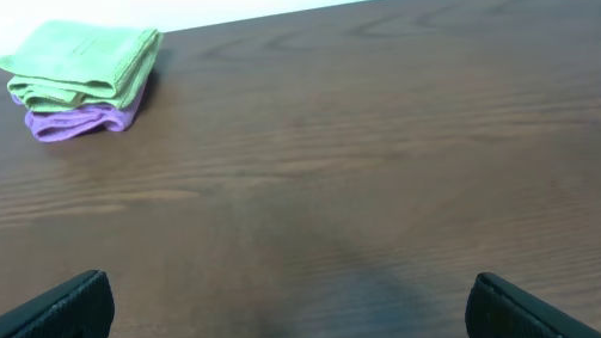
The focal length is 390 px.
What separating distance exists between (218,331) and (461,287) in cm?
15.4

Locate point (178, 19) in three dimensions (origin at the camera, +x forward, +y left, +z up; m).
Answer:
(0.580, 0.188, 0.230)

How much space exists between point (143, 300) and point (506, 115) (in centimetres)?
34.5

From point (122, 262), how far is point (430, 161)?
256 mm

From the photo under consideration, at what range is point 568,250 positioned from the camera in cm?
26.1

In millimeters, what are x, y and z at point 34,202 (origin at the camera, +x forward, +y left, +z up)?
(332, 235, -30)

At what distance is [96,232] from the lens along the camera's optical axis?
0.302 m

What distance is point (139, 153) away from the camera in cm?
36.9

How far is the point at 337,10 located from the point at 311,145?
0.314 m

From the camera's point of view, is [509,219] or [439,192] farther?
[439,192]

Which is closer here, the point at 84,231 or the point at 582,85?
the point at 84,231

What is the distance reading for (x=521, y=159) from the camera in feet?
1.063

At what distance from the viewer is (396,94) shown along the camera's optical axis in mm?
406

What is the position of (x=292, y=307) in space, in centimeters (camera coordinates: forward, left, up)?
(24.7, 0.6, -8.7)

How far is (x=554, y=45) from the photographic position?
45.2cm

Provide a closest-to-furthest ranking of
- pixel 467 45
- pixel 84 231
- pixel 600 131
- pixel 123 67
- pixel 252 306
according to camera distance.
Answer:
pixel 252 306, pixel 84 231, pixel 600 131, pixel 123 67, pixel 467 45

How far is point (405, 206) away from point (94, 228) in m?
0.245

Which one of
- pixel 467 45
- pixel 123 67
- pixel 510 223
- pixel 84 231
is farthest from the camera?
pixel 467 45

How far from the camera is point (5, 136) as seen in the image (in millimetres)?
409

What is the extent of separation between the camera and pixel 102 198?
0.328m

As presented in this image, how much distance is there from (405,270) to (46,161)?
34.7cm

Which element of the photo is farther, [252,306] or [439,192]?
[439,192]

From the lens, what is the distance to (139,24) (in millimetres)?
574
